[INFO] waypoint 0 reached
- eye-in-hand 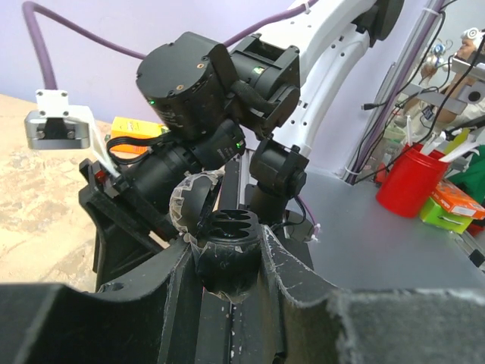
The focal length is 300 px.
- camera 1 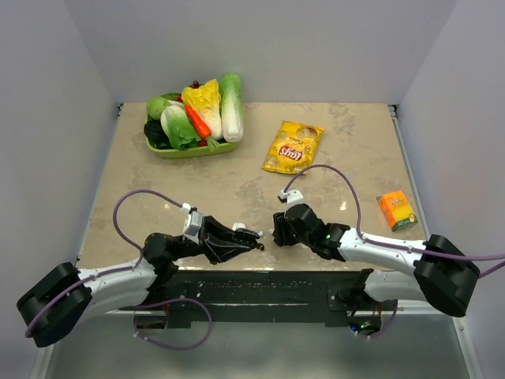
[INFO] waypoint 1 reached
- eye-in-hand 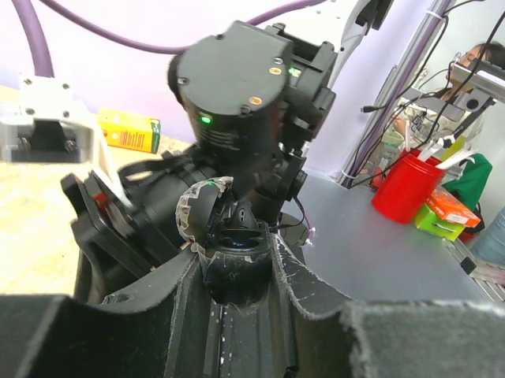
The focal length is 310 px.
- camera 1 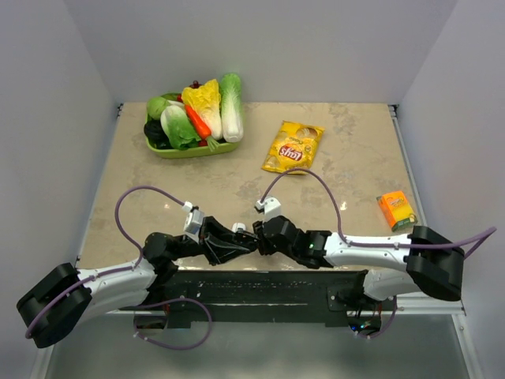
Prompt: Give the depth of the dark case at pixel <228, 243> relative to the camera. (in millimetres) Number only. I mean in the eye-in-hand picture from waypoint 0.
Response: 100

